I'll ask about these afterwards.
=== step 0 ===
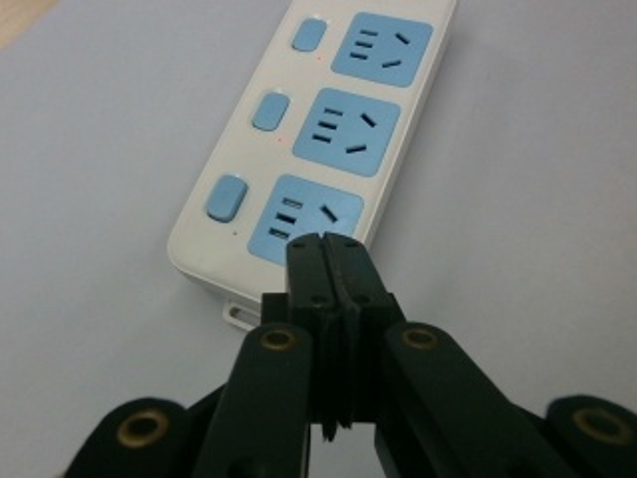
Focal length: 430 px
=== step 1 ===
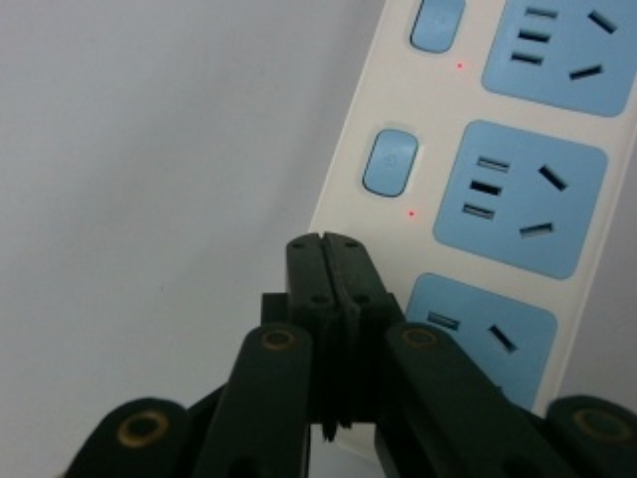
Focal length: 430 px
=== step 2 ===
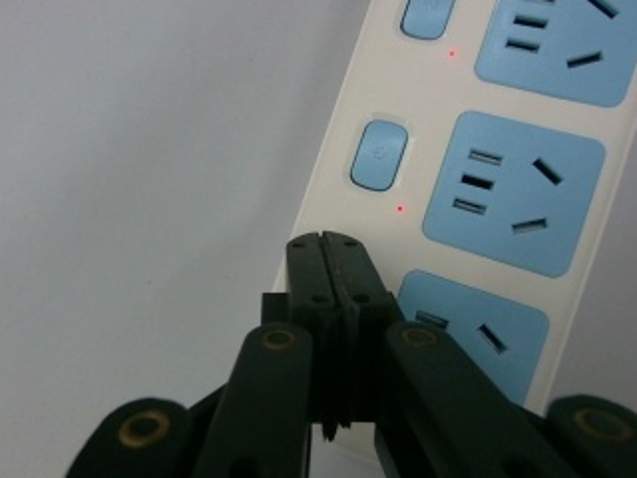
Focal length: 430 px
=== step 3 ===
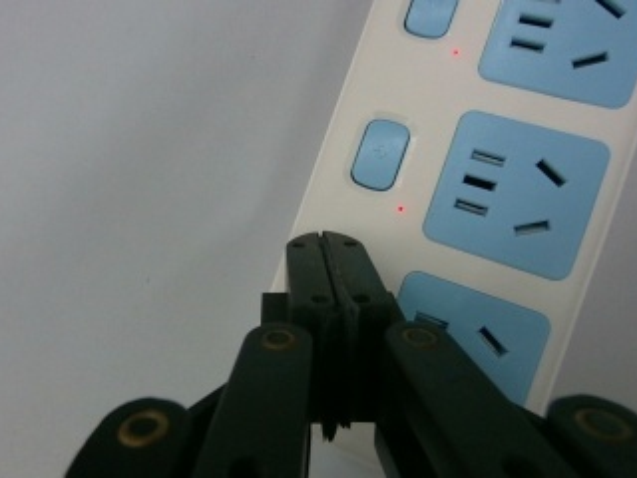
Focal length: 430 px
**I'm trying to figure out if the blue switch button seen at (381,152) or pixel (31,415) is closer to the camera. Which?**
the blue switch button seen at (381,152)

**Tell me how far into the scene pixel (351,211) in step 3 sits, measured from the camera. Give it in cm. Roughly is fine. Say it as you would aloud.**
eleven centimetres

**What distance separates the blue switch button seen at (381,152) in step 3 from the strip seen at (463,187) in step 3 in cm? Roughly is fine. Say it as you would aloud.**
two centimetres

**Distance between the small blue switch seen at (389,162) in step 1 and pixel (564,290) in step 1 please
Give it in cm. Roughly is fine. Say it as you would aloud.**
five centimetres

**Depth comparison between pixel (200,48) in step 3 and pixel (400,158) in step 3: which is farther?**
pixel (200,48) in step 3

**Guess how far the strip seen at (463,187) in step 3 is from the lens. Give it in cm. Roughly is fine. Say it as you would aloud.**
eleven centimetres

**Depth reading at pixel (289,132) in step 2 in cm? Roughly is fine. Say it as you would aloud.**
fifteen centimetres

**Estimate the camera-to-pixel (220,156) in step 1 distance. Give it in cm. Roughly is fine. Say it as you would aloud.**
sixteen centimetres

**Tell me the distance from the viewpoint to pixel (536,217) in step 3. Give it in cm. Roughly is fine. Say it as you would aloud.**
eleven centimetres

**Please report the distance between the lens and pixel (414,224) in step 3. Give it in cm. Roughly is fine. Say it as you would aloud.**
eleven centimetres

